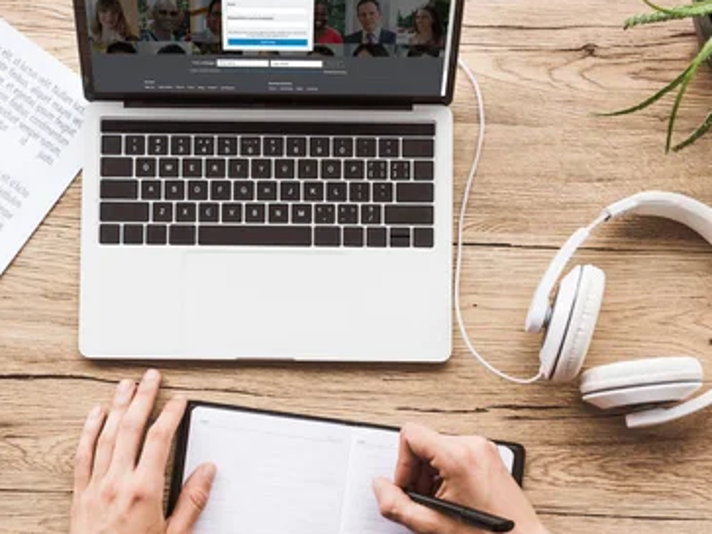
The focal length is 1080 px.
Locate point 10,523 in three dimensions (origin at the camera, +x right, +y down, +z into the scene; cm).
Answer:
(-33, 24, 100)

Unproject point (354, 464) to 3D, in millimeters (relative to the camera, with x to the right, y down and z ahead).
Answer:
(-2, 186, 1015)

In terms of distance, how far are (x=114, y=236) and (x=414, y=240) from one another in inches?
11.1

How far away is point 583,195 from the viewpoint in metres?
1.06

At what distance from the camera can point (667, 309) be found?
3.47ft

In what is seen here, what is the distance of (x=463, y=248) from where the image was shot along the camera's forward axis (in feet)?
3.44

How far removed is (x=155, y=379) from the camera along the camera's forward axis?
1.01 m

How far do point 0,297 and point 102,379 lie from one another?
127 mm

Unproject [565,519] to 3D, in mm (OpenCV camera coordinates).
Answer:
(199, 240, 1033)

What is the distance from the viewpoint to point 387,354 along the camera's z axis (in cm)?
102

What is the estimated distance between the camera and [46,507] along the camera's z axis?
3.30 ft

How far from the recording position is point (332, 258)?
39.9 inches

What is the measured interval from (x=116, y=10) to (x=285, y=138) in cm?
19

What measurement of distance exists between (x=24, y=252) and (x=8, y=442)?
0.18 m

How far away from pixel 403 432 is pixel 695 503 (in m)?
0.29

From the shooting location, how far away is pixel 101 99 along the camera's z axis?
3.33 ft

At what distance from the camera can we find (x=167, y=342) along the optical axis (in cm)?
100

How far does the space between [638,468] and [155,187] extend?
0.53 m
